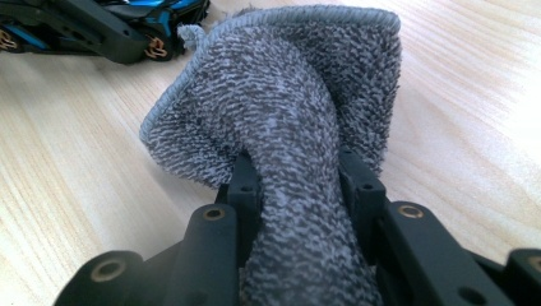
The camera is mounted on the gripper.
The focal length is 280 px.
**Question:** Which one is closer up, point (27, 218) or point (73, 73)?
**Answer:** The nearer one is point (27, 218).

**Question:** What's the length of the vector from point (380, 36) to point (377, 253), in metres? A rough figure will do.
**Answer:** 0.06 meters or so.

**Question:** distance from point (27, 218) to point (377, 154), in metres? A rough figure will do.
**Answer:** Estimated: 0.14 meters.

